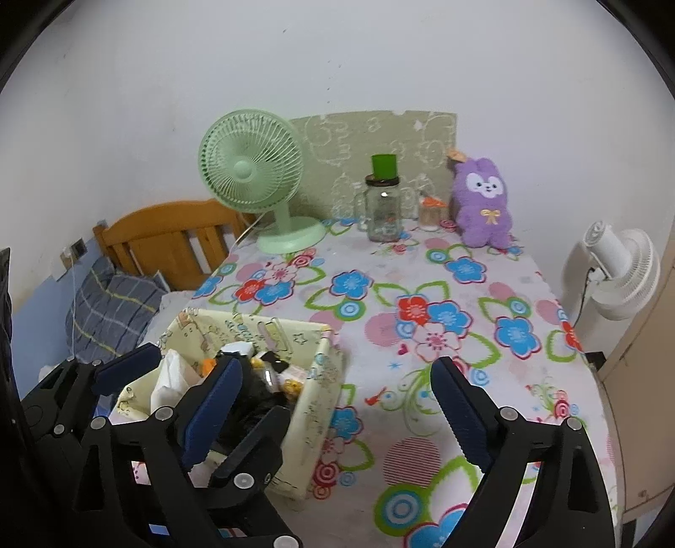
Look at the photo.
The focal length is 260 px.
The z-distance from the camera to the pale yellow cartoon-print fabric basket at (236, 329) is 27 centimetres.
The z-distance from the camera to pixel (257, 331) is 26 centimetres.
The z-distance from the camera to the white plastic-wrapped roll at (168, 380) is 21 centimetres.
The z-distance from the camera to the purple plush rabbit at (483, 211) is 46 centimetres.
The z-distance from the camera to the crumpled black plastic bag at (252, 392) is 19 centimetres.
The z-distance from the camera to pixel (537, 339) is 29 centimetres.
